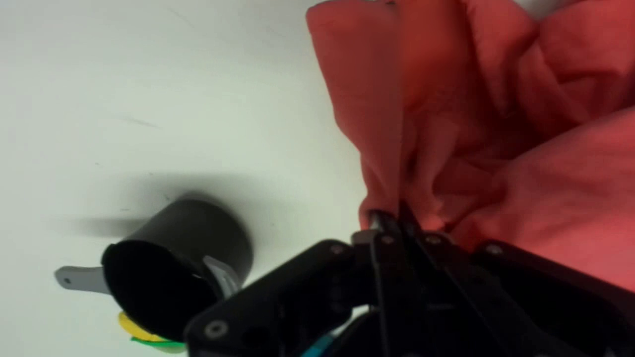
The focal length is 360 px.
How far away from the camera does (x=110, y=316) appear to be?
18.86 inches

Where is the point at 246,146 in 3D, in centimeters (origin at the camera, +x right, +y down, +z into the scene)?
(-6.5, -3.1, 32.5)

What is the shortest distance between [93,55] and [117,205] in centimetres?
15.5

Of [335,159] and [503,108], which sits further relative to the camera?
[335,159]

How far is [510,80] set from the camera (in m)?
0.239

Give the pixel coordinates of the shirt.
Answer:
(560, 198)

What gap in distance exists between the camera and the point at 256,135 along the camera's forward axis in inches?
12.53

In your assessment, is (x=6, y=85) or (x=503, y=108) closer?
(x=503, y=108)

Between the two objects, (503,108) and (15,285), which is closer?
(503,108)

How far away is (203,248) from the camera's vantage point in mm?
302

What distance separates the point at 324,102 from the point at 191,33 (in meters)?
0.119

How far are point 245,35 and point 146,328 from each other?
0.274 metres

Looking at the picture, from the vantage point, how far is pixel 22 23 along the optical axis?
0.314 metres

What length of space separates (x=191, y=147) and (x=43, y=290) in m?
0.338

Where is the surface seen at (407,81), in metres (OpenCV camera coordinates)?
(0.059, -0.067, 0.245)

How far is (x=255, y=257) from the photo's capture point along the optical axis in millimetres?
381

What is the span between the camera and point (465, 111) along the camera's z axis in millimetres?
251

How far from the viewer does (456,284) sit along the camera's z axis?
9.6cm
